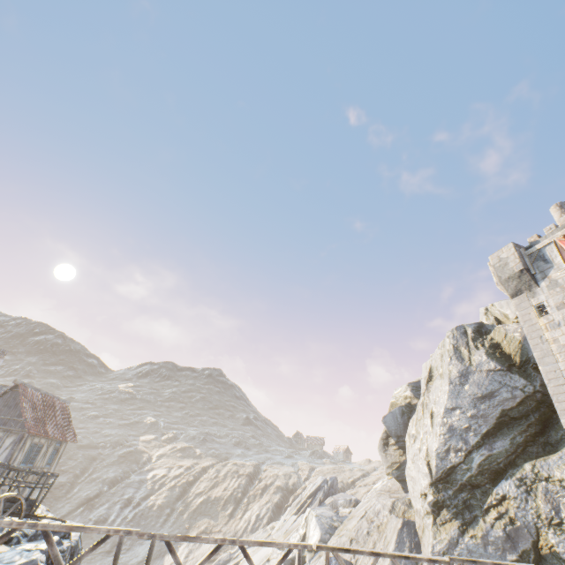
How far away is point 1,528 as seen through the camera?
8797 mm

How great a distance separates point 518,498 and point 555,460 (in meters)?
2.50

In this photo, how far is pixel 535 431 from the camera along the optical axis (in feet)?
47.8

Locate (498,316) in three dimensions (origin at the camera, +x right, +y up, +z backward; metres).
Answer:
(15.57, -2.45, -20.38)

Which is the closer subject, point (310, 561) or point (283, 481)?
point (310, 561)

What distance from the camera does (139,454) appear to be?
181ft

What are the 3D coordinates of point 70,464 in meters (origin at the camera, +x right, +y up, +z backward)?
(-34.88, -29.95, -46.41)

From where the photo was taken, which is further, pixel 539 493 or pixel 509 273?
pixel 509 273

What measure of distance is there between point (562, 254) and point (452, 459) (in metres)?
12.2

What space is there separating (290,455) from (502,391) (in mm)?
70949

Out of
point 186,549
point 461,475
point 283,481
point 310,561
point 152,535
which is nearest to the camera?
point 152,535

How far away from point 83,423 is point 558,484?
8151 centimetres

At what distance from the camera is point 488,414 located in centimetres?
1566

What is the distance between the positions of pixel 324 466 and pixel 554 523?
56517 mm

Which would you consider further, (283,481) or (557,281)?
(283,481)

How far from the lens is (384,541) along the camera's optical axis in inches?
755

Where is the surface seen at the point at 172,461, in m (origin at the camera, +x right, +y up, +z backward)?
(-21.71, -35.32, -55.81)

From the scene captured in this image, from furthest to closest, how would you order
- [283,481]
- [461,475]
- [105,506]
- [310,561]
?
1. [283,481]
2. [105,506]
3. [310,561]
4. [461,475]

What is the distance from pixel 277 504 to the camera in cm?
4212

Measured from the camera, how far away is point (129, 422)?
71.9 m

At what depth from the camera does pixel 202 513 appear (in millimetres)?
40469

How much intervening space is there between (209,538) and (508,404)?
17184 mm

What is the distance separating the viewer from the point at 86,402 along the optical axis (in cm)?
7819
